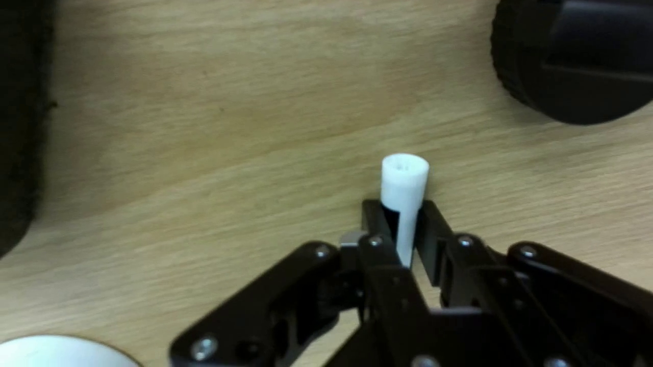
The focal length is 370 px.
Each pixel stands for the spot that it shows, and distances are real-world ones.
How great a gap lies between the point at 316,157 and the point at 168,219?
0.072 m

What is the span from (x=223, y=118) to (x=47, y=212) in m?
0.087

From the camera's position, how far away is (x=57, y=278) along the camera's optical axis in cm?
17.4

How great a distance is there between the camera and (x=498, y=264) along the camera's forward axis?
0.372 ft

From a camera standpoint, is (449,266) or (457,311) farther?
(449,266)

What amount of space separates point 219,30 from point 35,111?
67 millimetres

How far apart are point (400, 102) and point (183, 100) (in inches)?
3.33

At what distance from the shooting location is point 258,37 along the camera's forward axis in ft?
0.440

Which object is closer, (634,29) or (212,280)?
(634,29)

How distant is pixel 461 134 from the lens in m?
0.160

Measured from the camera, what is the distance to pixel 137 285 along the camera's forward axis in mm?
181

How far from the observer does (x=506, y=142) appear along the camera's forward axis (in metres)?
0.164

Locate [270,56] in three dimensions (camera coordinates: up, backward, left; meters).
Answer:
(0.047, -0.137, 0.022)

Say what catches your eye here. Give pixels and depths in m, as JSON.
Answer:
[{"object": "black label", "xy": [578, 64], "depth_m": 0.094}]

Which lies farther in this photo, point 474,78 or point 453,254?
point 474,78

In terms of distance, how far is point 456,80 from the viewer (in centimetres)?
14.9

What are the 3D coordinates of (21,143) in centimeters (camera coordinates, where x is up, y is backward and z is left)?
(1.3, -12.3, 10.1)

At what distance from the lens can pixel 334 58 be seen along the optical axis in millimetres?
140
